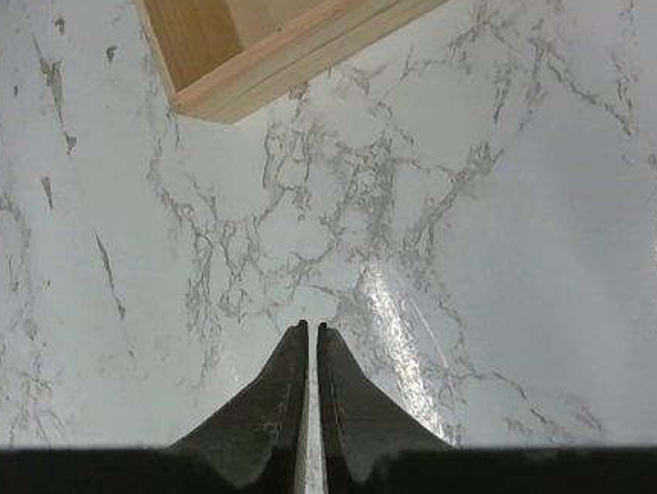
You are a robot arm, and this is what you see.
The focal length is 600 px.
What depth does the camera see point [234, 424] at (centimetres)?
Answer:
8.7
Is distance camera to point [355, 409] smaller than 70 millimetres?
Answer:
no
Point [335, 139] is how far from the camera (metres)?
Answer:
0.290
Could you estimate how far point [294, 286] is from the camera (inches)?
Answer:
12.0
